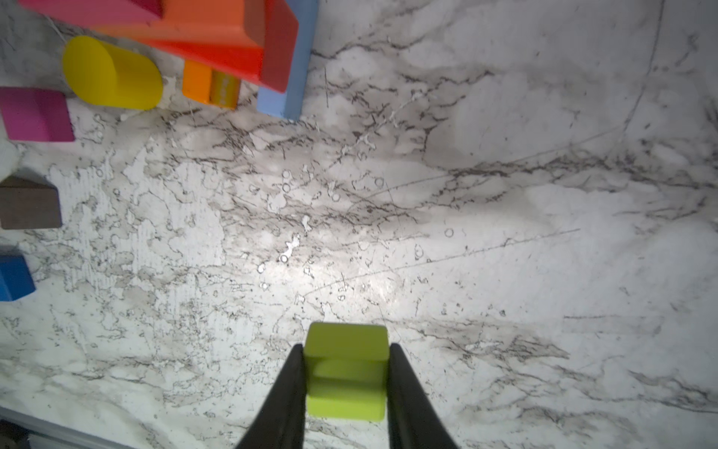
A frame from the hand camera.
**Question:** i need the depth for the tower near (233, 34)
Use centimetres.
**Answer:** 7.6 centimetres or so.

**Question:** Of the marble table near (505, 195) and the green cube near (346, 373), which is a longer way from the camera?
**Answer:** I think the marble table.

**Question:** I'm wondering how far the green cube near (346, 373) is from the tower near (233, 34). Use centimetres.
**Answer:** Looks like 10.6 centimetres.

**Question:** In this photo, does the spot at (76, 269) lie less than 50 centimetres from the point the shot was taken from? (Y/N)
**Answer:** Y

